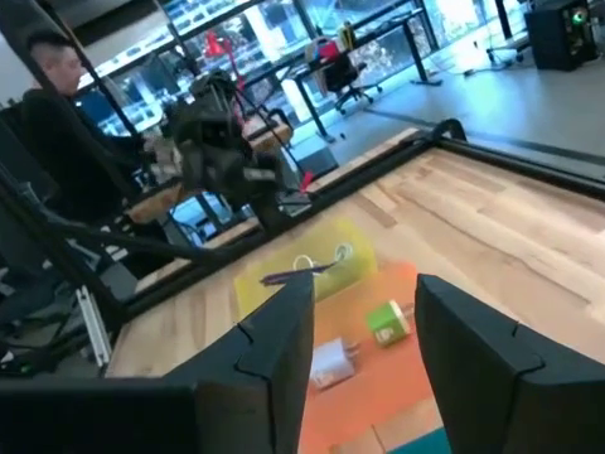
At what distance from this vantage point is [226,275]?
81.1cm

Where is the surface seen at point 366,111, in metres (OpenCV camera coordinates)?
(0.721, -1.296, 4.570)

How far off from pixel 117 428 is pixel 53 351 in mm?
957

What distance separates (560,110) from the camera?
8.656 feet

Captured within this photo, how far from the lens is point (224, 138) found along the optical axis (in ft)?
1.978

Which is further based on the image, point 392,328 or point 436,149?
point 436,149

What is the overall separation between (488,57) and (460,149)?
4.009m

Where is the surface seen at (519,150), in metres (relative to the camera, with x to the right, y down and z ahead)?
(1.361, -0.478, 2.464)

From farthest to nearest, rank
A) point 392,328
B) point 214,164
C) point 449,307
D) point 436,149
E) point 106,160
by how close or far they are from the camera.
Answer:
point 106,160
point 436,149
point 214,164
point 392,328
point 449,307

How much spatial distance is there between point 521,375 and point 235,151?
57.1 centimetres

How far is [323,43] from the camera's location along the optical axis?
4270 mm

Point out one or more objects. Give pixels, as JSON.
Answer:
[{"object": "person", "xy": [52, 76]}]

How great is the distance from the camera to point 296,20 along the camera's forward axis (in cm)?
423.0

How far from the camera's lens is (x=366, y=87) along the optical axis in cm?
460.4

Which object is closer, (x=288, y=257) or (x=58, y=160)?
(x=288, y=257)

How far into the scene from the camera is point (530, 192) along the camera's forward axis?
1.802 feet

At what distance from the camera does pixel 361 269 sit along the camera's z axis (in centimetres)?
55.4

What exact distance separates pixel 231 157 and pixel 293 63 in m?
4.036
